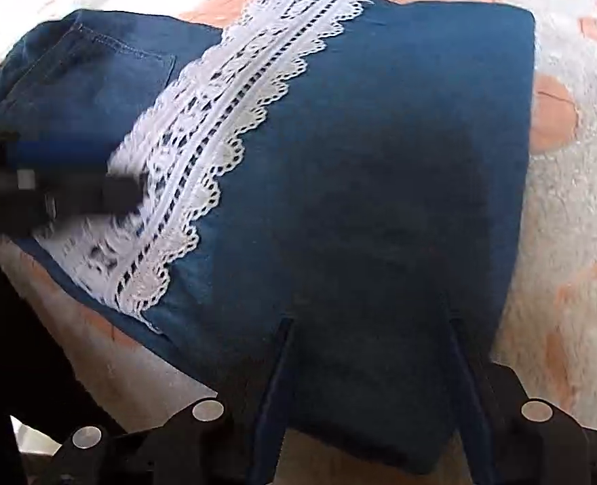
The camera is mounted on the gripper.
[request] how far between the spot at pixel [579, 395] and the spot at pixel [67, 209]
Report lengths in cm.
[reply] 17.5
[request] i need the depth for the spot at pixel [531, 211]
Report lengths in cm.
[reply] 13.1
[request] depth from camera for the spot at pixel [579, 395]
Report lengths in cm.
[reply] 9.3
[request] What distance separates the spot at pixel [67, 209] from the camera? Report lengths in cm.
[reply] 13.2
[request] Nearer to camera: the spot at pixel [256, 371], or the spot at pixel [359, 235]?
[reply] spot at pixel [256, 371]
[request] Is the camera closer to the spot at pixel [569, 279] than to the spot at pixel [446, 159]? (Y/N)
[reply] Y
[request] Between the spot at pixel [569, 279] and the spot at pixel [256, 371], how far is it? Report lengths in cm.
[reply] 10.0
